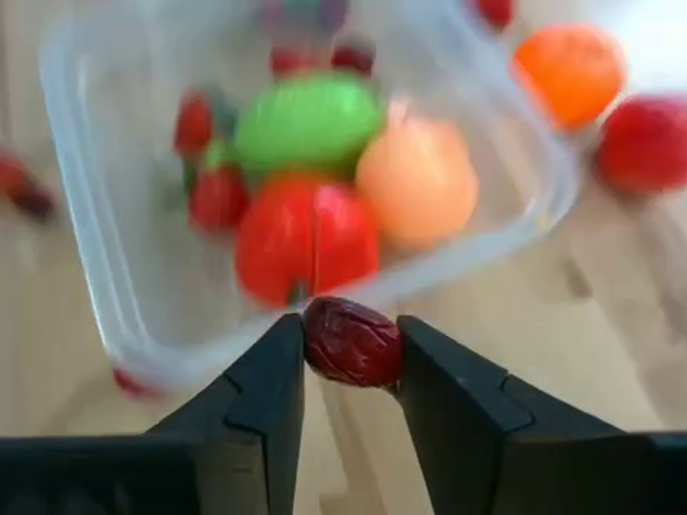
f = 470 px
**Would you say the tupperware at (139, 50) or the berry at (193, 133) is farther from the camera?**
the tupperware

